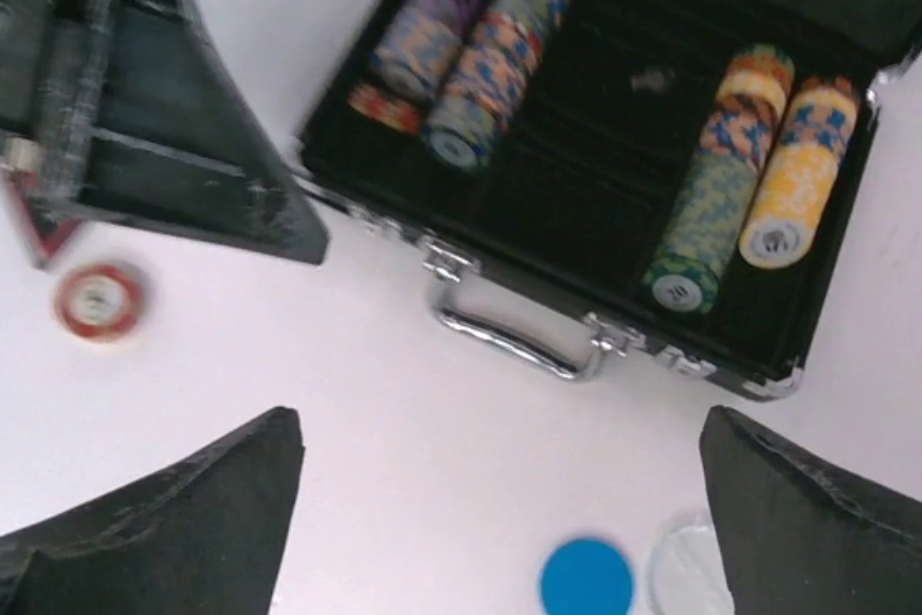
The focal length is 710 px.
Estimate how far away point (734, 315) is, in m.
0.405
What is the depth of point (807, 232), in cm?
39.7
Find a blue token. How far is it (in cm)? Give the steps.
Position in the image: (586, 589)
Opposite edges: (538, 587), (634, 587)
Size in the image = 634 - 538 = 96 px
True size ~ 5.1 cm
Distance = focal length * true size / size in the image = 710 * 5.1 / 96 = 37.7 cm
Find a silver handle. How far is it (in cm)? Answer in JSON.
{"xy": [504, 330], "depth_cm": 40.0}
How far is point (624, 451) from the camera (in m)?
0.394
